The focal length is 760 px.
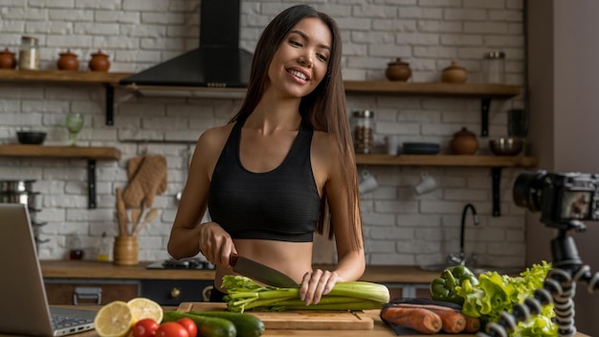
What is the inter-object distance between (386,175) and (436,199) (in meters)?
0.35

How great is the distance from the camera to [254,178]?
236 centimetres

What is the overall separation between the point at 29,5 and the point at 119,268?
178 cm

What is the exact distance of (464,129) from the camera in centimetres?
466

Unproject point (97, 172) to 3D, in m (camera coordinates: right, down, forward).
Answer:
(-1.25, 0.03, 4.70)

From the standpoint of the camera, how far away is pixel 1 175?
4645 millimetres

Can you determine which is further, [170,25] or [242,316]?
[170,25]

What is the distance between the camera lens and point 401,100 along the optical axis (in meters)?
4.82

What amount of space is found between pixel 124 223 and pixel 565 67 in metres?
2.68

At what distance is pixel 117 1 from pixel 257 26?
0.88 meters

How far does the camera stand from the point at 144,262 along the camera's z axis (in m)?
4.53

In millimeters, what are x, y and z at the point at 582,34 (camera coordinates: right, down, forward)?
(1522, -719, 4102)

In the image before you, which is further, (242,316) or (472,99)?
(472,99)

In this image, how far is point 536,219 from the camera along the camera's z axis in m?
4.56

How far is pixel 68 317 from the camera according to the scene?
73.7 inches

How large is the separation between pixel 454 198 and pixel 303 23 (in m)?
2.72

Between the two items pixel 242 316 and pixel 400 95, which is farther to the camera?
pixel 400 95

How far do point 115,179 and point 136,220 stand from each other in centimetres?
32

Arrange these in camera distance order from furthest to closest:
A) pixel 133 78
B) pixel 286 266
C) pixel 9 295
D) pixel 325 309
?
pixel 133 78
pixel 286 266
pixel 325 309
pixel 9 295

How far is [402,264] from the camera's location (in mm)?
4754

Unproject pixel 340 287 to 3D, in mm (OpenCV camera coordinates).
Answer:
(101, 297, 1898)

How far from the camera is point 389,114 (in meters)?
4.81

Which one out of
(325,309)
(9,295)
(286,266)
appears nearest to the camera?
(9,295)
